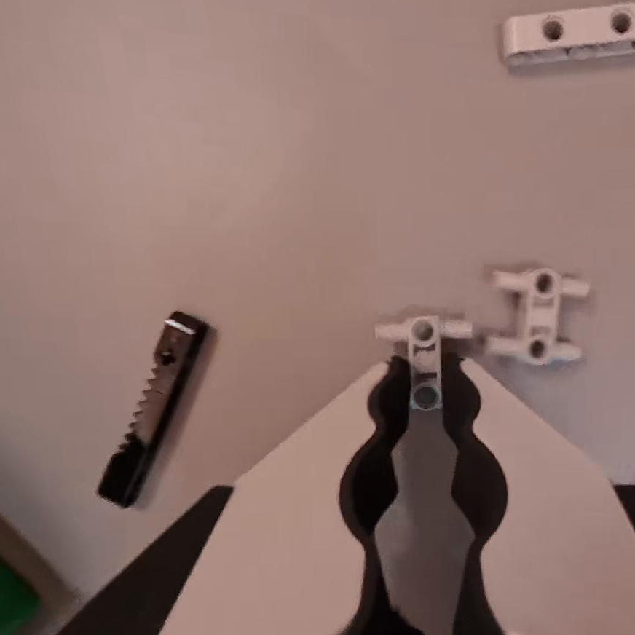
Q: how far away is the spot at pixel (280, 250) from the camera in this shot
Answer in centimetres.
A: Roughly 16.9 cm from the viewpoint.
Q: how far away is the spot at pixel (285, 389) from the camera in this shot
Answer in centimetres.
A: Roughly 16.5 cm from the viewpoint.
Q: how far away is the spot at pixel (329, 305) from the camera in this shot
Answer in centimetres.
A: Roughly 16.4 cm from the viewpoint.
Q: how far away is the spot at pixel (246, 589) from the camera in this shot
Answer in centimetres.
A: Roughly 7.6 cm from the viewpoint.
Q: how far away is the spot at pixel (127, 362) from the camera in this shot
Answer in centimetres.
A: Roughly 17.7 cm from the viewpoint.
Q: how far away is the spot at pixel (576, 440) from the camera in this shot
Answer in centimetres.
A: Roughly 14.4 cm from the viewpoint.
